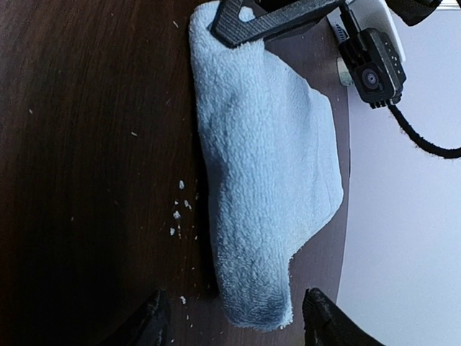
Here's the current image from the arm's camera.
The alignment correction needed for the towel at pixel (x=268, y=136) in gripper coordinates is 1.4 cm to the right and 5.7 cm up.
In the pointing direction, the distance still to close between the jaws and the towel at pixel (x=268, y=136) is 4.5 cm.
